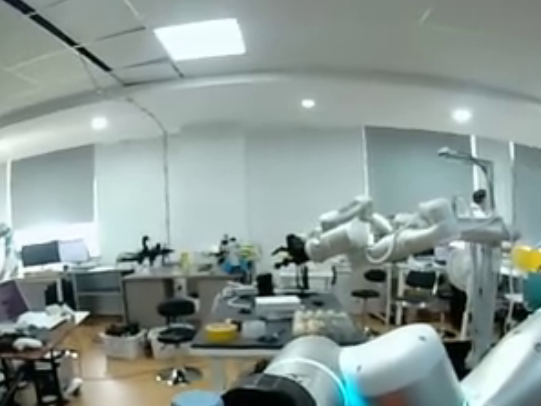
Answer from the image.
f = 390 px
Q1. Which is the closer of the two, pixel (405, 179) or pixel (234, 263)?
A1. pixel (234, 263)

Q2. Please tell me the depth of pixel (290, 179) as seen from the camera. (in m) Roughly is fine.
A2. 5.0

Q3. If you measured from the camera, would pixel (22, 405) or pixel (361, 102) be closer?
A3. pixel (22, 405)

